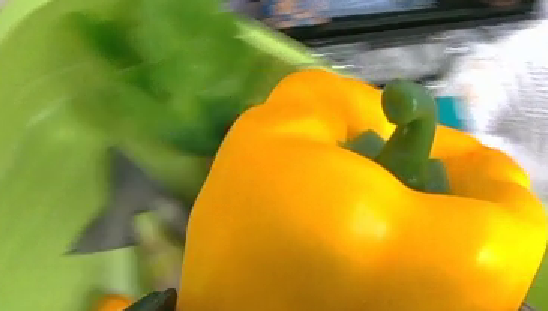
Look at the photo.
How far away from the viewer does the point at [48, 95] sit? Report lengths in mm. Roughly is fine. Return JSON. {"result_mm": 313}
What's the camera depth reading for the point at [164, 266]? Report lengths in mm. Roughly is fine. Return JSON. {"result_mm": 321}
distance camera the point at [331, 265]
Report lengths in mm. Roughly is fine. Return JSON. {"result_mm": 105}
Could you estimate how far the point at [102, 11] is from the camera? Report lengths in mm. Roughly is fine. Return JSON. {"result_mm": 278}
